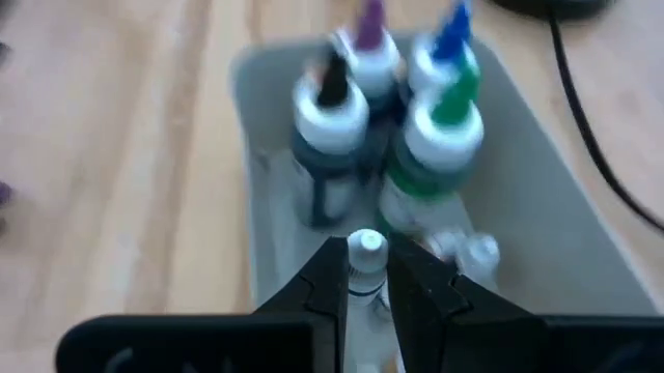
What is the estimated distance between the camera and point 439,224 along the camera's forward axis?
0.211 meters

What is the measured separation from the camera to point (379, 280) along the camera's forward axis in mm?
107

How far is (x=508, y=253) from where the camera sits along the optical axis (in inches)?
7.19

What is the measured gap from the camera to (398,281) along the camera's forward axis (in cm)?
8.4

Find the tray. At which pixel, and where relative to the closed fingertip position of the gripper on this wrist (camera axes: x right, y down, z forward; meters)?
(540, 224), offset (0.086, -0.002, 0.048)

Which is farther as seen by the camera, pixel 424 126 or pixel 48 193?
pixel 48 193

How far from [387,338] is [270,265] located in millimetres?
75

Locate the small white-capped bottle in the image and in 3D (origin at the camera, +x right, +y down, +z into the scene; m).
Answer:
(365,258), at (0.009, 0.021, 0.101)

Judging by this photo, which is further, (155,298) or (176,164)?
(176,164)

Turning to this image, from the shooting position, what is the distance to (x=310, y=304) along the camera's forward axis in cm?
6.2

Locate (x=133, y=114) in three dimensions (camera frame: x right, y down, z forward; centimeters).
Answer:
(-15.2, -5.6, 25.2)

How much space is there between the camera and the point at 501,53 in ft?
0.985

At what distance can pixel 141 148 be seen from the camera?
0.779 feet

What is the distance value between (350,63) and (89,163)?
200mm

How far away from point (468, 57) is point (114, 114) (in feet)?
0.819

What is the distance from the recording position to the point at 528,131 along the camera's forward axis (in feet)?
0.514

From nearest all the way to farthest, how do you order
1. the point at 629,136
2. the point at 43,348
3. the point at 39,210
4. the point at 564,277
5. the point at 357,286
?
the point at 357,286
the point at 564,277
the point at 43,348
the point at 39,210
the point at 629,136

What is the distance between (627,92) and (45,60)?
1.601 ft

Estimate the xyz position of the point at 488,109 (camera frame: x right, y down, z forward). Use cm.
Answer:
(8.2, -4.2, 17.9)
